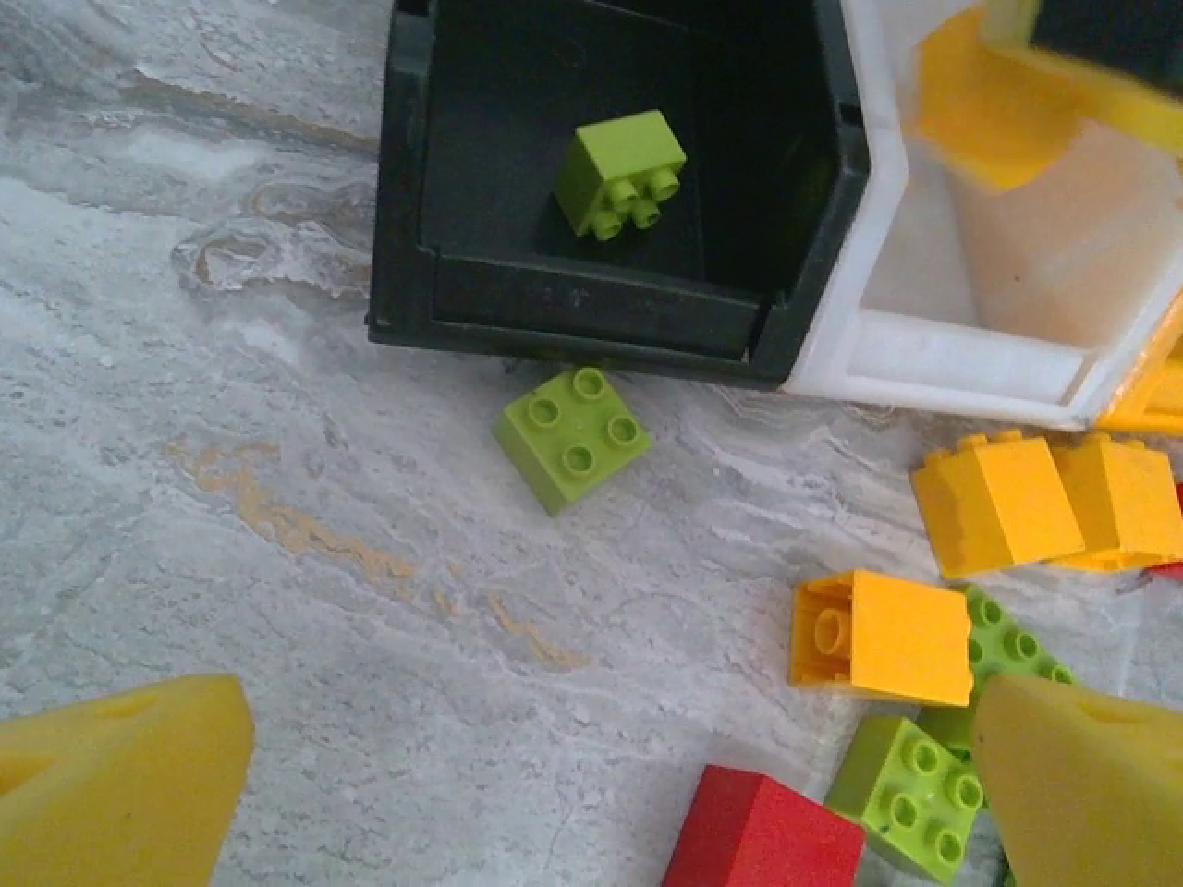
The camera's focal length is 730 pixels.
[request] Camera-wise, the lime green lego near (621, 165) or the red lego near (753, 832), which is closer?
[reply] red lego
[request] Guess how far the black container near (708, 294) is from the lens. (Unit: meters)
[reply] 0.20
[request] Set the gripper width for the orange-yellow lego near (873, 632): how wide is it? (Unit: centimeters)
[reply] 3
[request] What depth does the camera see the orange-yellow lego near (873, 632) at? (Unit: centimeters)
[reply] 20
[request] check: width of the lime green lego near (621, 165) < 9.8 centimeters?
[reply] yep
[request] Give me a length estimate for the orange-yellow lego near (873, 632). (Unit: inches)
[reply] 2
